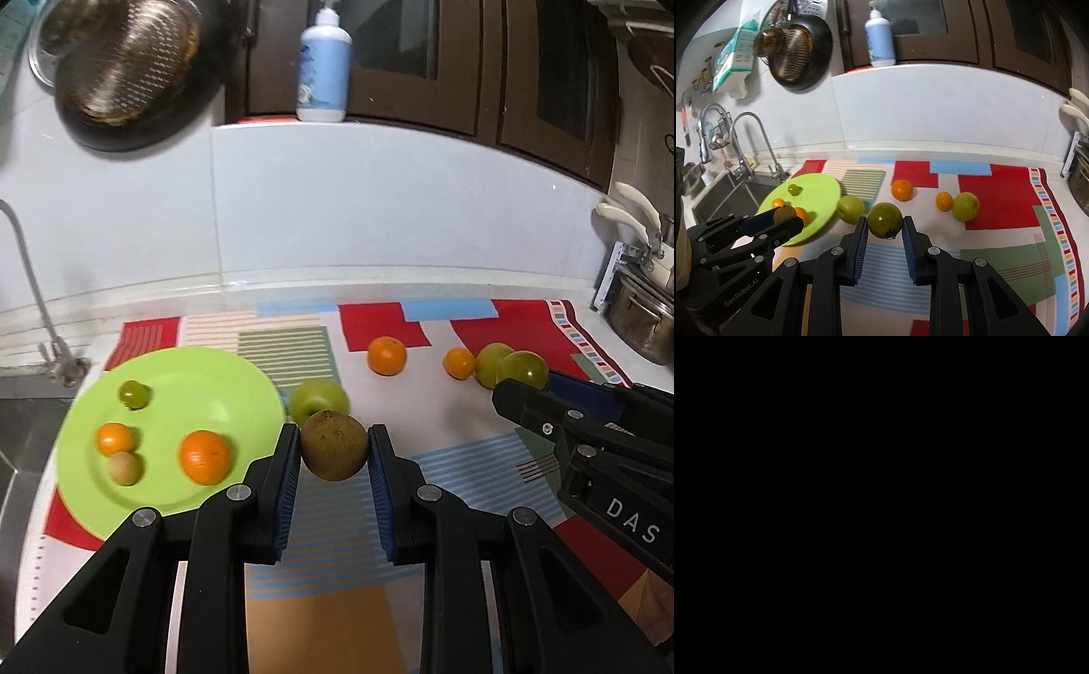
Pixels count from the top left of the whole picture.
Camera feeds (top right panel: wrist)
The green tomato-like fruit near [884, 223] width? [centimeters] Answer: 2.6 centimeters
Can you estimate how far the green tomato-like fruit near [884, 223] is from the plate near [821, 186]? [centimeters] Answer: 29.2 centimeters
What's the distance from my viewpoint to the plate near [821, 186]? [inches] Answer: 14.1 inches
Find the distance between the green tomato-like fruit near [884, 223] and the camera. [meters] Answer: 0.108 meters
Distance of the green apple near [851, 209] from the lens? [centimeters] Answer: 25.1 centimeters
